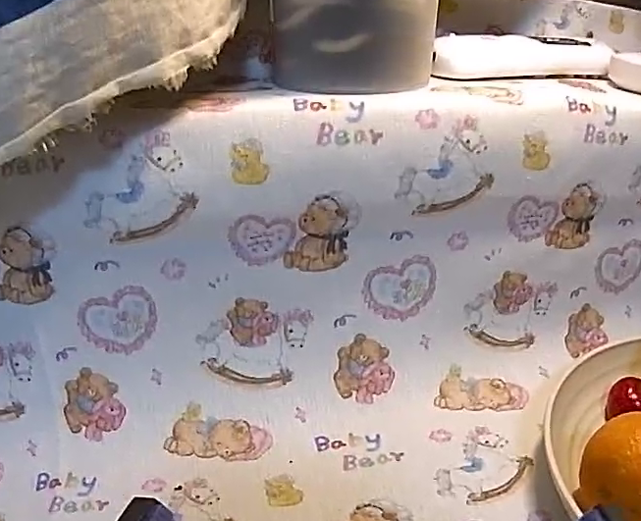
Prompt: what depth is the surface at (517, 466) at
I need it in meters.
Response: approximately 0.241 m

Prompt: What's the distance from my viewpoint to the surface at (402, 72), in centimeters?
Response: approximately 26.4 cm

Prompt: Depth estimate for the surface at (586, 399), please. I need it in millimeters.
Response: approximately 260 mm

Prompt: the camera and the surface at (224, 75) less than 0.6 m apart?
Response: yes

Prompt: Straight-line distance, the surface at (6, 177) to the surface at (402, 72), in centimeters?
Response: approximately 17.7 cm

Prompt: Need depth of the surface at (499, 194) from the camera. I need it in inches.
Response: approximately 10.7 in

